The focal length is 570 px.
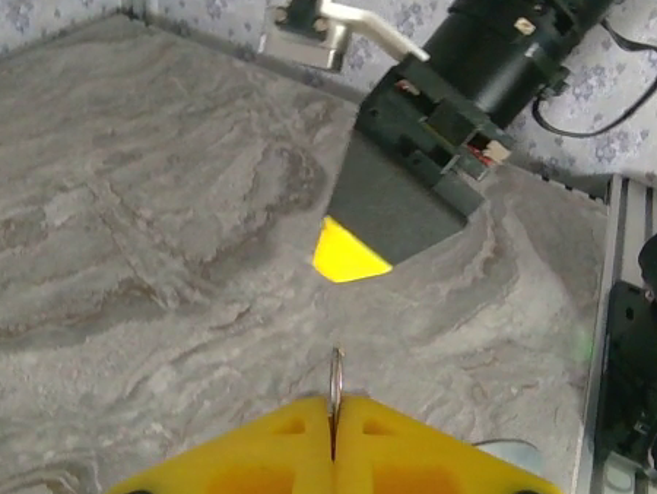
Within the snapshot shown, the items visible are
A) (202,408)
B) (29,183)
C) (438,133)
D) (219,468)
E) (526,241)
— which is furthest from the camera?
(526,241)

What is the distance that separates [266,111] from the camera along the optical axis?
68.5 cm

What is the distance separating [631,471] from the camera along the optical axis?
16.57 inches

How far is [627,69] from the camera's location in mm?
645

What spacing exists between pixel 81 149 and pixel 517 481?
591 mm

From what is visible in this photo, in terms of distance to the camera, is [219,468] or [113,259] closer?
[219,468]

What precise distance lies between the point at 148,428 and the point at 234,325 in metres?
0.103

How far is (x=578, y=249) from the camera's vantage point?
0.596 meters

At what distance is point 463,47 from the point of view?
250mm

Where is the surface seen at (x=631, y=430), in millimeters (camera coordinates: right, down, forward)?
(226, 136, 433)

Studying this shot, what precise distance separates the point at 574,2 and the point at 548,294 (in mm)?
348

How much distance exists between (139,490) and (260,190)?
519 millimetres

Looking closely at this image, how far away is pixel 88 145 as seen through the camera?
22.85 inches

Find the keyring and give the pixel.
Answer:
(333,379)

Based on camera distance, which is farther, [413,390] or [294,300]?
[294,300]

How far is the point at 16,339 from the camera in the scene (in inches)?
16.12

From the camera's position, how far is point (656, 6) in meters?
0.597

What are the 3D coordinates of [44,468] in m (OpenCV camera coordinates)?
(-0.173, 0.135, 0.351)
